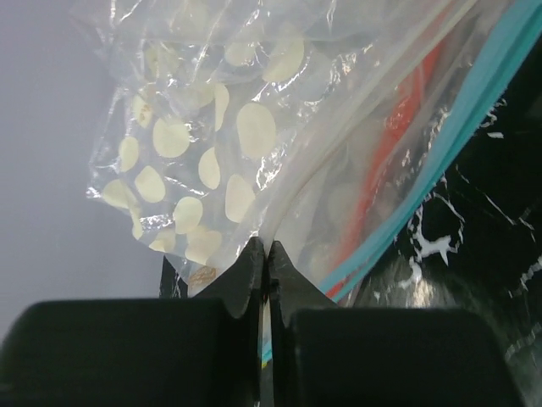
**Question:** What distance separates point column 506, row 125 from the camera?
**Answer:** Point column 506, row 125 has a depth from the camera of 156mm.

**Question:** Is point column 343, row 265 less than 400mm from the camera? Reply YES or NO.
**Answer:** YES.

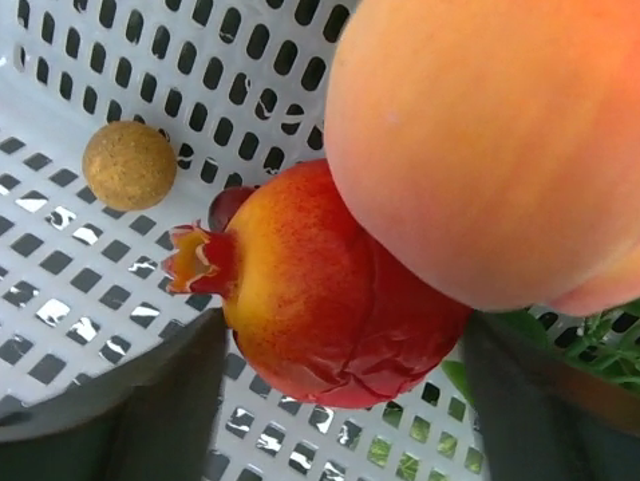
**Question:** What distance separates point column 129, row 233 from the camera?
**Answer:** Point column 129, row 233 has a depth from the camera of 175mm.

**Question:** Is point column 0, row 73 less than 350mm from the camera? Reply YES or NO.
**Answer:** YES.

